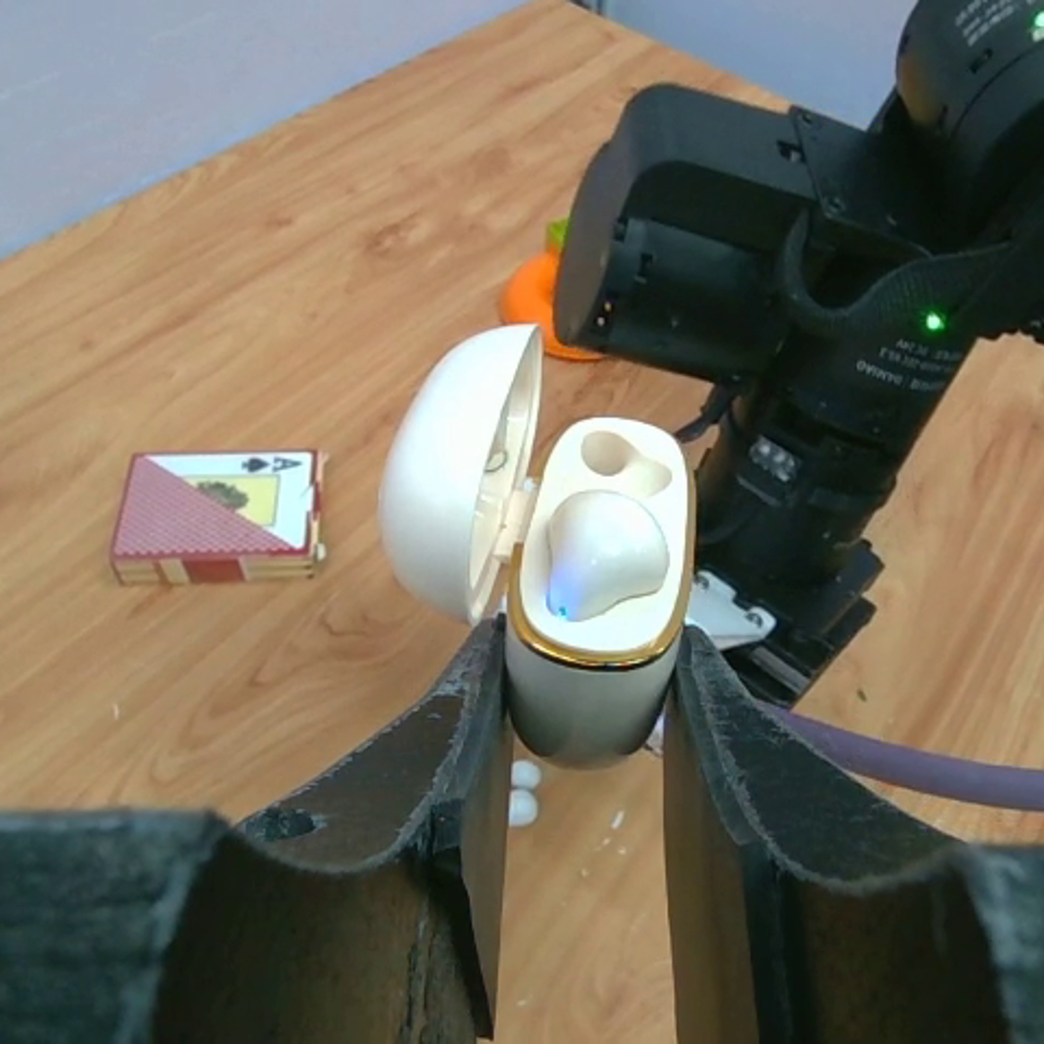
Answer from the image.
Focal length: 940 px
Could you tell me the width of the white earbud at (607, 542)?
14 millimetres
Estimate depth: the charging case at (466, 510).
[a] 67 millimetres
[b] 104 millimetres
b
How far off is the charging case at (466, 510) from the white earbud at (607, 542)?
[a] 18 millimetres
[b] 32 millimetres
[c] 104 millimetres
[d] 58 millimetres
a
